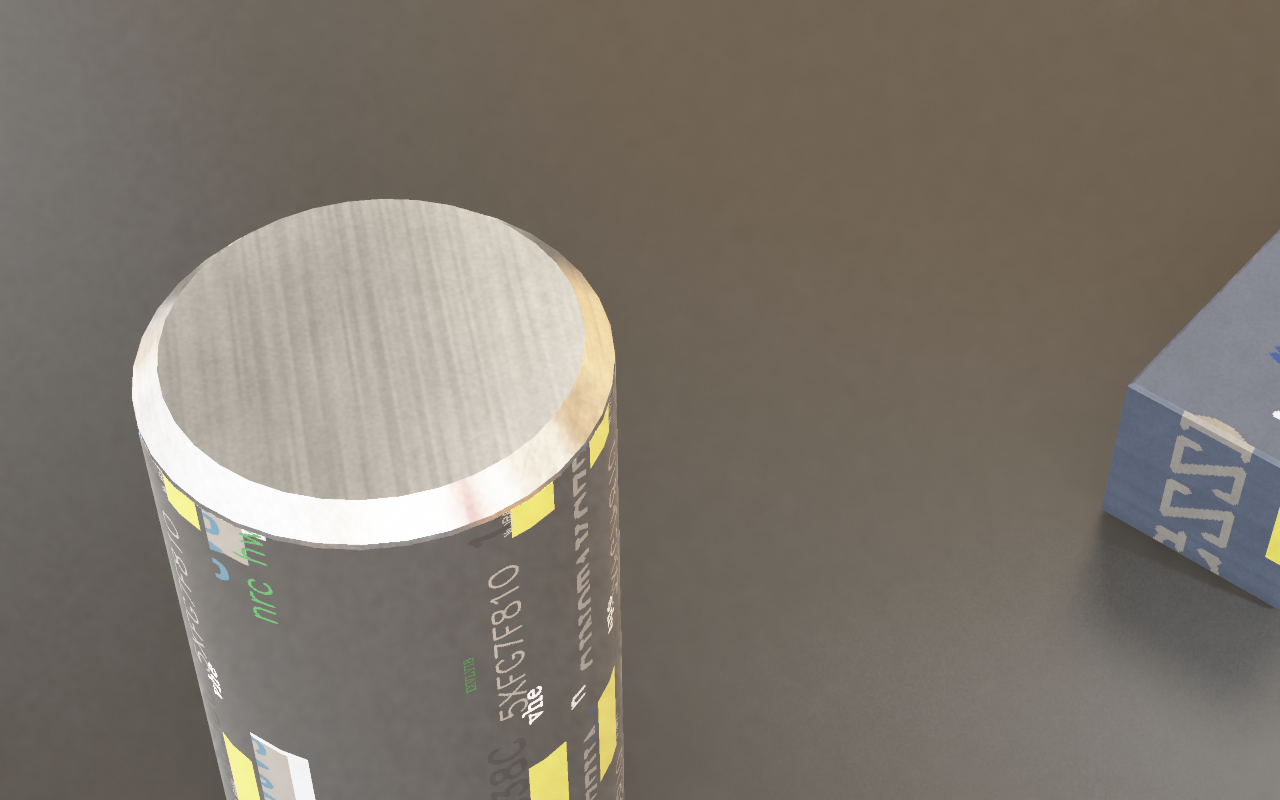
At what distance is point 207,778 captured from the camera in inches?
16.15

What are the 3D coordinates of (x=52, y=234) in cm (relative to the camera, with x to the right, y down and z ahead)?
(-13.0, -3.7, 51.0)

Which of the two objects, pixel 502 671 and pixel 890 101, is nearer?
pixel 502 671

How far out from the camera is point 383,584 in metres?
0.299

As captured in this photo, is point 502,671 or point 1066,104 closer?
point 502,671

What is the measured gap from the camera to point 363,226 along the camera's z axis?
329mm

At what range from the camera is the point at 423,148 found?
20.86 inches

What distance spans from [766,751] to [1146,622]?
7.8 cm

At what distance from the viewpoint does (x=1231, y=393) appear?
1.391 feet

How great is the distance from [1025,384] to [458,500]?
20.9cm

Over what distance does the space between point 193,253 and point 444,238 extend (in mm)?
192

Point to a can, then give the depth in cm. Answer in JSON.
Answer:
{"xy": [393, 507], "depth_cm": 29.4}

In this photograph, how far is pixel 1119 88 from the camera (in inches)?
21.39

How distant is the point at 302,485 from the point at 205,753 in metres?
0.135

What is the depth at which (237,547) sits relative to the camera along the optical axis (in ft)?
0.984

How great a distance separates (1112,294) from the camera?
0.495m

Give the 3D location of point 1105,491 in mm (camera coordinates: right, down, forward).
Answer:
(90, 18, 448)

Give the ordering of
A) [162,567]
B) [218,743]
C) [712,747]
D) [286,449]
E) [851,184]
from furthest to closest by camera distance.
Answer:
[851,184] > [162,567] > [712,747] > [218,743] > [286,449]
